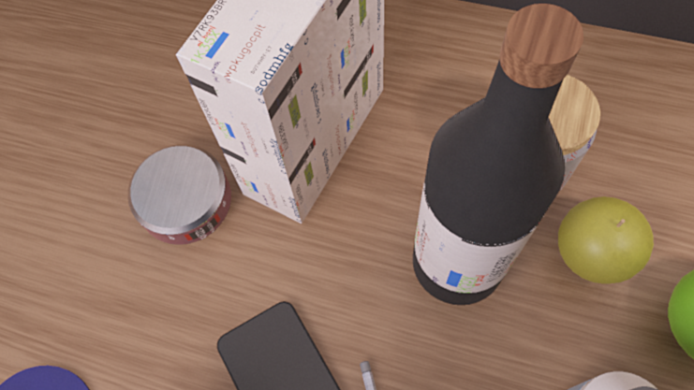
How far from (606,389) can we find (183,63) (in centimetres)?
32.8

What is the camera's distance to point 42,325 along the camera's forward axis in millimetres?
527

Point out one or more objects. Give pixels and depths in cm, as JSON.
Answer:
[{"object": "bottle", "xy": [496, 163], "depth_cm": 32.1}, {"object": "can", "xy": [180, 195], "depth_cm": 53.1}, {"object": "box", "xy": [289, 72], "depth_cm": 38.5}]

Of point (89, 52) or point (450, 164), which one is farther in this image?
point (89, 52)

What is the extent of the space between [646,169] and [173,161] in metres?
0.411

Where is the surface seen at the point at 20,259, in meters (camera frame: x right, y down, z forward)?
(-0.291, 0.057, 0.551)

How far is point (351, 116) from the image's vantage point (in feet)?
1.796

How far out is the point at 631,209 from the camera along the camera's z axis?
1.591ft

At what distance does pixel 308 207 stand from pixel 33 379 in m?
0.266

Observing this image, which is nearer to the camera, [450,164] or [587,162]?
[450,164]

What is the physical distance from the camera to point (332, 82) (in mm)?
465

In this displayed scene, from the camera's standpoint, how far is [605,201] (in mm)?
490

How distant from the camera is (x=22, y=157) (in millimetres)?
593

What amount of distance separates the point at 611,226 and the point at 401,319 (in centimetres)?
17.5

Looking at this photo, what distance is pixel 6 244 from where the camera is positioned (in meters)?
0.558

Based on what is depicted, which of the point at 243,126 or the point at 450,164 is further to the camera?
the point at 243,126

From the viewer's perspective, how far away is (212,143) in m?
0.590

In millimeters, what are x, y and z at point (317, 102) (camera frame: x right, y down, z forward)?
(-22, -66, 452)
